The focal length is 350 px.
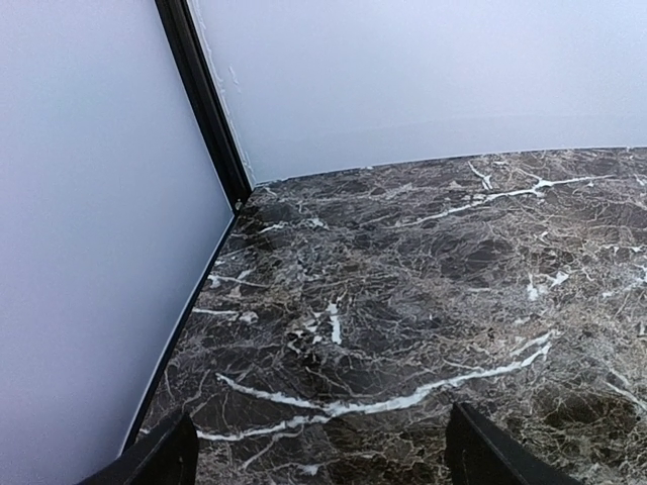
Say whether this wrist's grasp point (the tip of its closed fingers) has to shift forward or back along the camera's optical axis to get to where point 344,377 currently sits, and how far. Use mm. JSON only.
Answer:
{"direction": "forward", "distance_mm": 116}

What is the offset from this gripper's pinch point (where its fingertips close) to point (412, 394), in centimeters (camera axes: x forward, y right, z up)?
(9.4, 5.5, -3.5)

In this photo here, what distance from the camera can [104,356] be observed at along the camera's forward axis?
9.14 inches

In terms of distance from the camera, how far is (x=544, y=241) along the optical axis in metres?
0.253

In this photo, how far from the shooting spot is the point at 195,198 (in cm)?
41.7

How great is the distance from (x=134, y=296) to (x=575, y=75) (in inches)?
23.04

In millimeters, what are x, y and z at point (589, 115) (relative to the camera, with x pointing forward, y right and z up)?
(359, 387, 180)

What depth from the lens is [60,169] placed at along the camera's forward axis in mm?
218

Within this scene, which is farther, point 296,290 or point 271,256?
point 271,256

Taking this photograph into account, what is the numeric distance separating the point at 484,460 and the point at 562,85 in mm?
483

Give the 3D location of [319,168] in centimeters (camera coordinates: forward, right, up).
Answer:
(48.7, 0.7, 10.7)

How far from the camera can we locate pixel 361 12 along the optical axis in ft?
1.151

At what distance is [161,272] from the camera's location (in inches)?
13.12

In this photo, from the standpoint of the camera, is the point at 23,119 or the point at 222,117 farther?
the point at 222,117

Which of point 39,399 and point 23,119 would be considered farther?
point 23,119

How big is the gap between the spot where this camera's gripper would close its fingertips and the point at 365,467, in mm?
95

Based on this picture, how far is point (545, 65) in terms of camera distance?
340 mm

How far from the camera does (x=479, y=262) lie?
25.7 cm

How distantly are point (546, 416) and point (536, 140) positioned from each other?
15.36 inches

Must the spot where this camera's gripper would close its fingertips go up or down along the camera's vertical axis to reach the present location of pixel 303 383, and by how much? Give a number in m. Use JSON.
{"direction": "down", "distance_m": 0.036}

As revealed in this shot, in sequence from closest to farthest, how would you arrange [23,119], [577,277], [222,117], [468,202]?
[23,119]
[577,277]
[468,202]
[222,117]

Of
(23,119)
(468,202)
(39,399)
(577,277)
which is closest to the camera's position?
(39,399)

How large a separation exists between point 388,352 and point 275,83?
1.188 feet

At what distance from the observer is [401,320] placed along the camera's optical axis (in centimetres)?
23.3

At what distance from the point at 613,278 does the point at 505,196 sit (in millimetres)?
143

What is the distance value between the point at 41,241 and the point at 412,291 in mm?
279

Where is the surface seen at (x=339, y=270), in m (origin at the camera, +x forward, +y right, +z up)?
(0.291, 0.020, -0.022)
